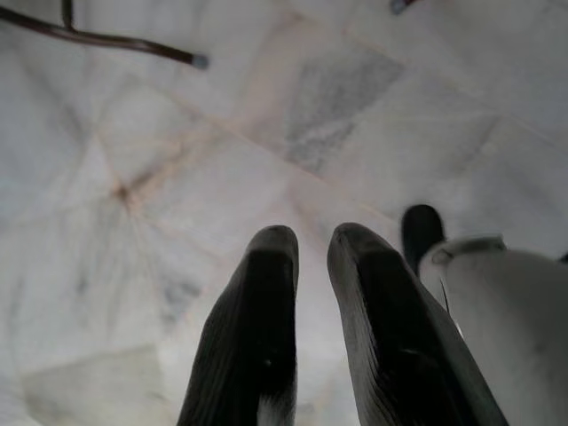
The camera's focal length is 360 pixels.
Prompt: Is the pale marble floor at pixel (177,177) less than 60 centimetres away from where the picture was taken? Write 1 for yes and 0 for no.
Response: 0

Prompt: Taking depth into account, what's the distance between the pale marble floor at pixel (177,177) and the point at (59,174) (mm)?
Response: My estimate is 309 millimetres.

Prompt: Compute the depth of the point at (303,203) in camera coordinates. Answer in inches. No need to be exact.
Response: Estimated at 27 inches.

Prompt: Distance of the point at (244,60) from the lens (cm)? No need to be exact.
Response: Estimated at 71 centimetres.

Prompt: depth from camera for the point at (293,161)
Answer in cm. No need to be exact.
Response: About 68 centimetres.

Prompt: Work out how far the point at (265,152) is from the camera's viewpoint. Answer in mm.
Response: That's 697 millimetres.

